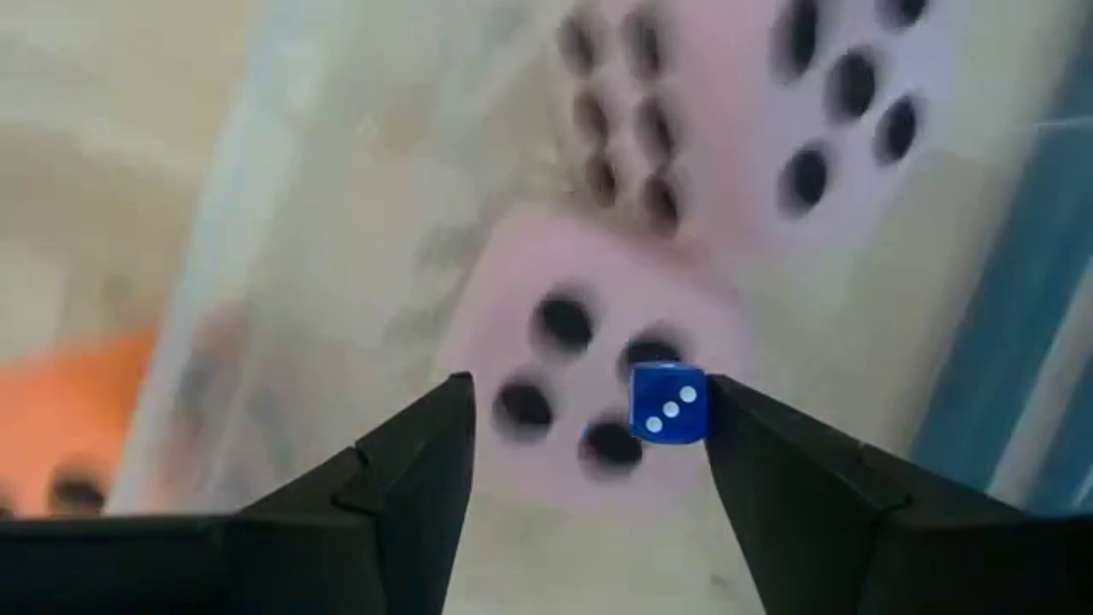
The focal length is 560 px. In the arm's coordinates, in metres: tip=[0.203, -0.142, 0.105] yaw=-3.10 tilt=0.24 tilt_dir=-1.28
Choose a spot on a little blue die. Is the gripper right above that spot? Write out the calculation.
Little blue die: at (668, 407)
Going straight down, the gripper lands at: (588, 317)
Offset right in the picture ~ 0.014 m
Offset up in the picture ~ -0.001 m
Picture right, in the arm's axes = (cos(yaw), sin(yaw)) = (cos(-3.10), sin(-3.10)) = (-0.999, -0.042)
Picture up, in the arm's axes = (-sin(yaw), cos(yaw)) = (0.042, -0.999)
Move = offset right * picture right + offset up * picture up = 0.014 * (-0.999, -0.042) + (-0.001) * (0.042, -0.999) = (-0.014, 0.000) m
Target = tip + move = (0.203, -0.142) + (-0.014, 0.000) = (0.189, -0.142) m
Distance to move = sqrt((-0.014)**2 + 0.000**2) = 0.014 m
Lined up (within 0.02 m)? 0.014 < 0.02, so yes
